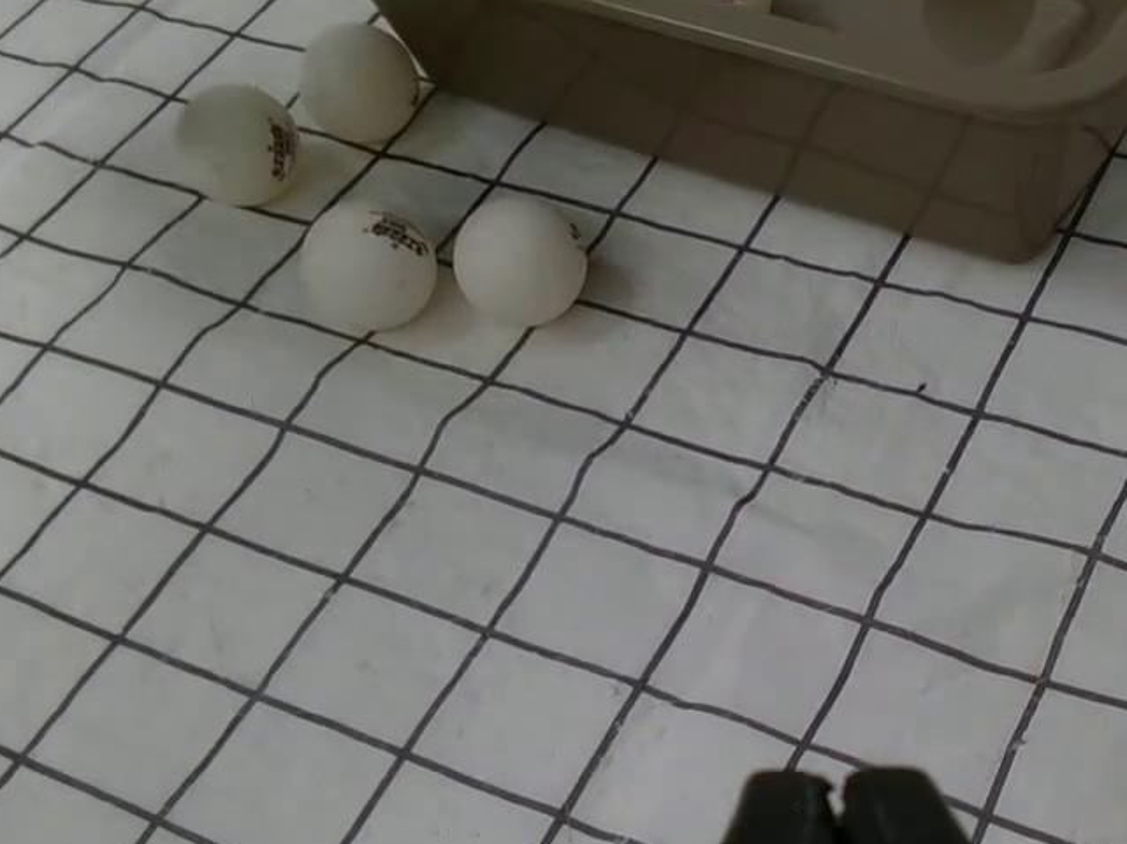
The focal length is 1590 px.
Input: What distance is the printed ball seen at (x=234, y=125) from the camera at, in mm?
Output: Maybe 540 millimeters.
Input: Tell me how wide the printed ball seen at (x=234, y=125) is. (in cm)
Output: Approximately 3.9 centimeters.
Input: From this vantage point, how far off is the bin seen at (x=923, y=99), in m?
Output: 0.429 meters, roughly.
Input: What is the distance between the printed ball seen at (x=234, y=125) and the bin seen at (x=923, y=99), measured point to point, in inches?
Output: Straight line: 9.8 inches.
